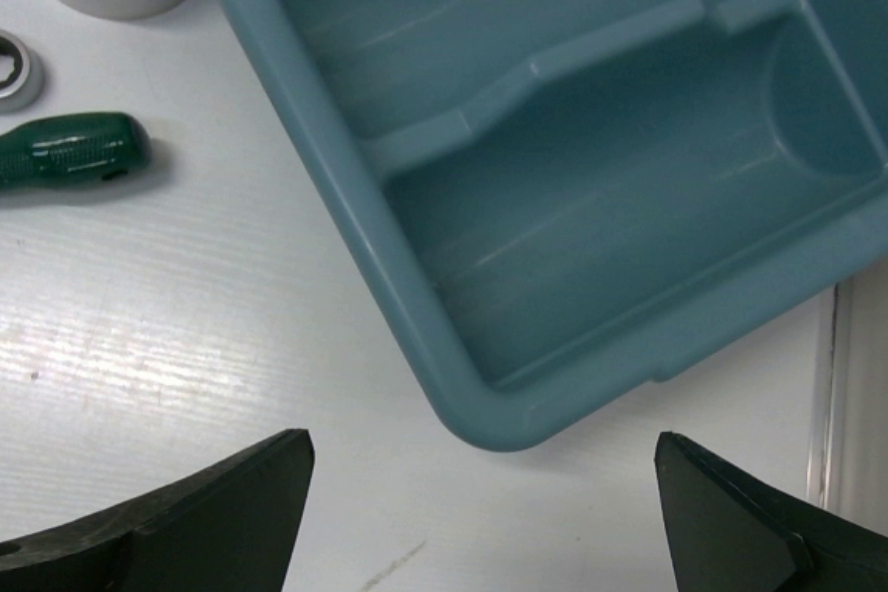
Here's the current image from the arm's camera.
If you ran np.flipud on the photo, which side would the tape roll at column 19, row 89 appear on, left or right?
left
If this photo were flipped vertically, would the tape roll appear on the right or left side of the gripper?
left
